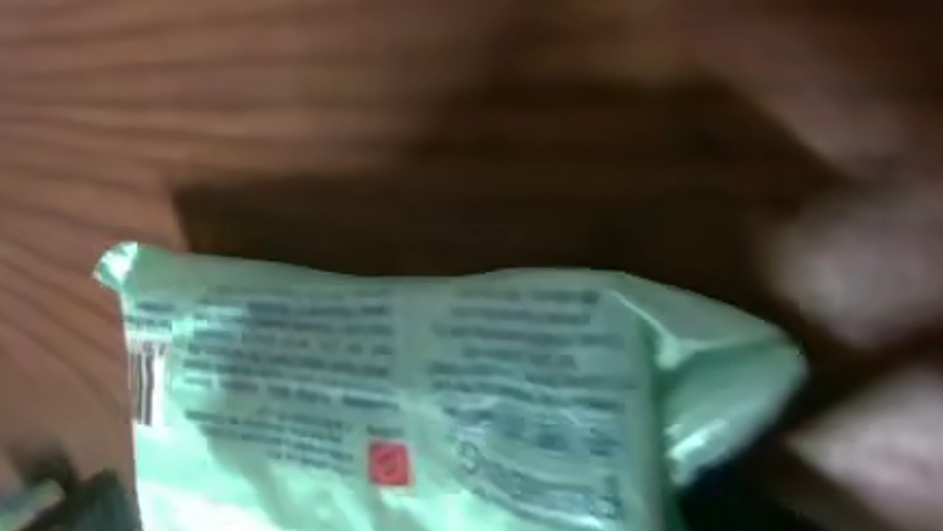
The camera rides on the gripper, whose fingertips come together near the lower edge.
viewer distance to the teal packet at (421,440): 9.0 cm
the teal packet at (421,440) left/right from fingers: 0.6 cm right
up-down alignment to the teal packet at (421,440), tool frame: 1.3 cm up
